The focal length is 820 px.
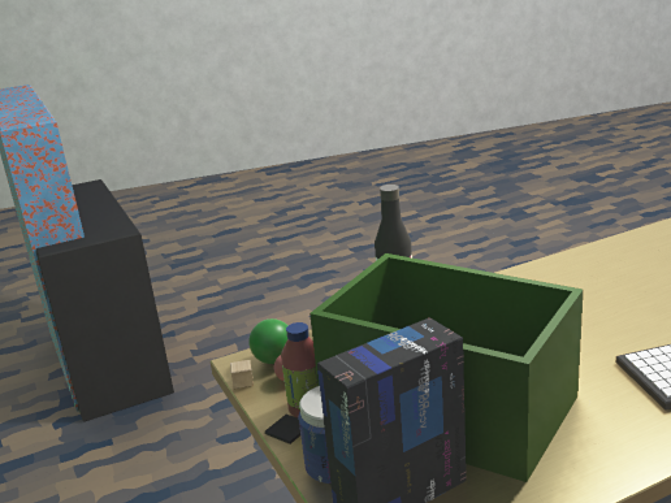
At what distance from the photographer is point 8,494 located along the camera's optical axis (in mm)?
2048

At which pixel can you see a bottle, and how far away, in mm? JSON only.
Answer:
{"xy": [298, 365], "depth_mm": 1106}

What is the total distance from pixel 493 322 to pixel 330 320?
24.8cm

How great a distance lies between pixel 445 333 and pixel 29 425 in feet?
5.72

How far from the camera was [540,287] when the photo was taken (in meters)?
1.08

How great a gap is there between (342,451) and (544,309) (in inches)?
14.32

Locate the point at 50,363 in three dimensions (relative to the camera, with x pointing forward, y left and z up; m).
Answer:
(2.614, 0.890, -0.351)

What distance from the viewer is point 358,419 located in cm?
85.7

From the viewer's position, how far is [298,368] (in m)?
1.11

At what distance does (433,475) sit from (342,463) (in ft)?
0.40

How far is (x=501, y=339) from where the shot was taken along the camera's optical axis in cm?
114.4

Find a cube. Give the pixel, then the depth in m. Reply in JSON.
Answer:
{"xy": [241, 373], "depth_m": 1.215}

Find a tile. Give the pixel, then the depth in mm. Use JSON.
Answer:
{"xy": [285, 429], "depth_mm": 1112}

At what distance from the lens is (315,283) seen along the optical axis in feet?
9.70

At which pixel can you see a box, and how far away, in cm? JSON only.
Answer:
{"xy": [394, 423], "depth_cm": 88.8}

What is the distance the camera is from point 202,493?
6.487 ft

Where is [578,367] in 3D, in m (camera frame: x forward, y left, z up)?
(1.096, -0.333, -0.159)

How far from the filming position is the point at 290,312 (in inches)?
109.25
